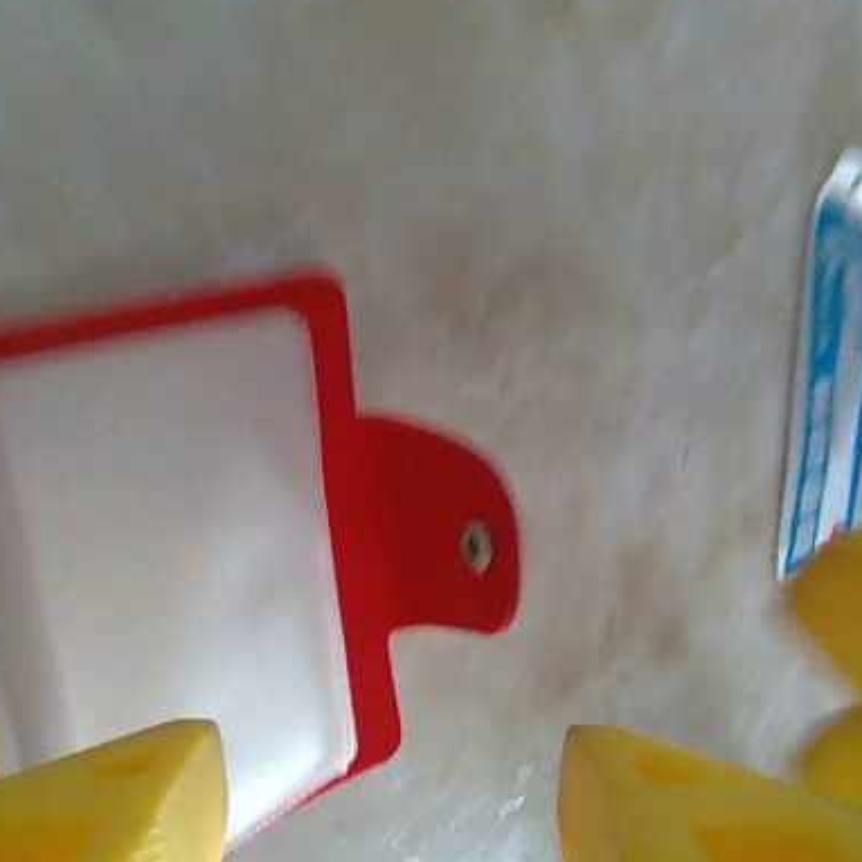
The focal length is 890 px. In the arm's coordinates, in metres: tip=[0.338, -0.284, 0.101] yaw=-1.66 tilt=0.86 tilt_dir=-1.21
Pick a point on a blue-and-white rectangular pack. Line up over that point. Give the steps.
Blue-and-white rectangular pack: at (833, 370)
Where the gripper would land: (78, 618)
Error right in the picture ≈ 0.343 m
Error up in the picture ≈ 0.034 m
Picture right, in the arm's axes = (cos(yaw), sin(yaw)) = (cos(-1.66), sin(-1.66)) = (-0.089, -0.996)
Picture up, in the arm's axes = (-sin(yaw), cos(yaw)) = (0.996, -0.089)
Move = error right · picture right + error up · picture up = 0.343 · (-0.089, -0.996) + 0.034 · (0.996, -0.089) = (0.003, -0.345) m
Target = tip + move = (0.338, -0.284) + (0.003, -0.345) = (0.341, -0.629) m
Distance to move = √(0.003² + (-0.345)²) = 0.345 m
Already lined up (within 0.02 m)? 0.345 ≥ 0.02, so no
